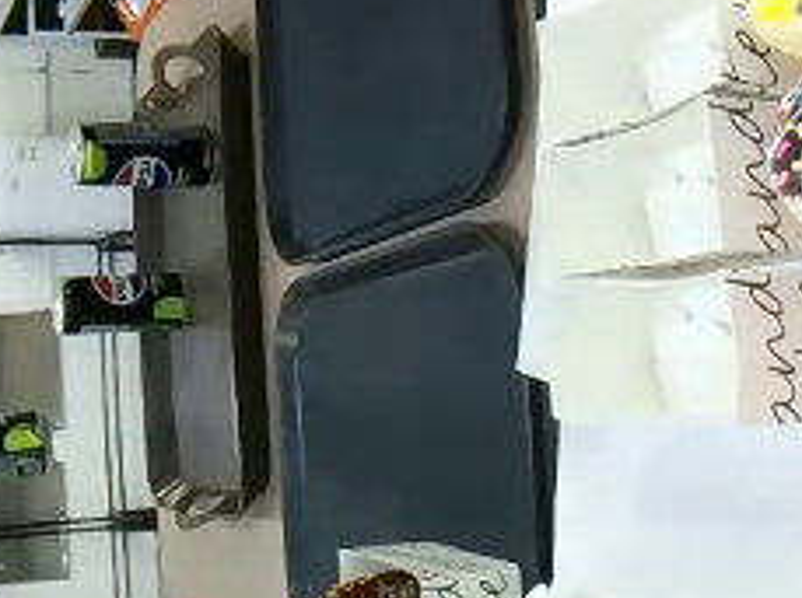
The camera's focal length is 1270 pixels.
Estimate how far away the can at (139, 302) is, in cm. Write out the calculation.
Real size ~ 11.5 cm
Edge pixels: (56, 307), (186, 300)
Apparent size = sqrt((186 - 56)**2 + (307 - 300)**2) = 130 px
Depth = focal length * real size / apparent size = 1270 * 11.5 / 130 = 112.3 cm
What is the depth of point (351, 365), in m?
0.801
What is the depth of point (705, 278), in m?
0.444
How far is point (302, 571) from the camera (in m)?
0.905
